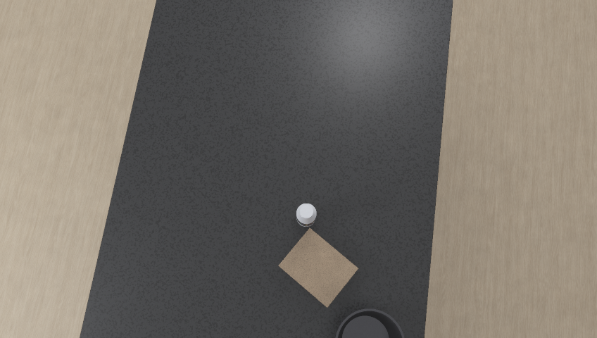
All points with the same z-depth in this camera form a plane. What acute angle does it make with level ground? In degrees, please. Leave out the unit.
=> 12
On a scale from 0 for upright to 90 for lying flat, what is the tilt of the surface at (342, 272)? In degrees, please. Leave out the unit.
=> 90
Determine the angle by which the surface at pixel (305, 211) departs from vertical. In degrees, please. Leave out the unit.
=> 90
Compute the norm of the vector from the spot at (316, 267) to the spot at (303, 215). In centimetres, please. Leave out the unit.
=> 14.4
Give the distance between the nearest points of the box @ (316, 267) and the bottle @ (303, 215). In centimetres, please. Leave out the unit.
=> 0.7
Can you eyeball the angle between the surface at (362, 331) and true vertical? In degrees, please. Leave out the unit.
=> 90
